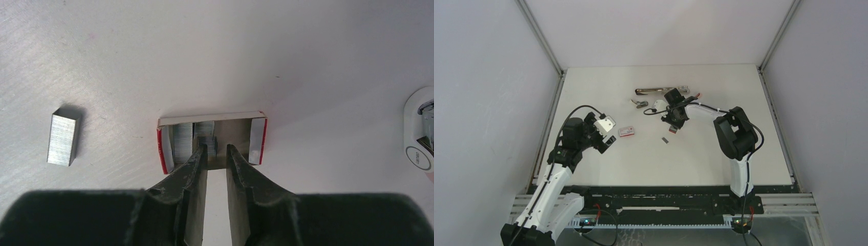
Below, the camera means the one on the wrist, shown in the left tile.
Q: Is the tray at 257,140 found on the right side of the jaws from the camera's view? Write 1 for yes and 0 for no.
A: 1
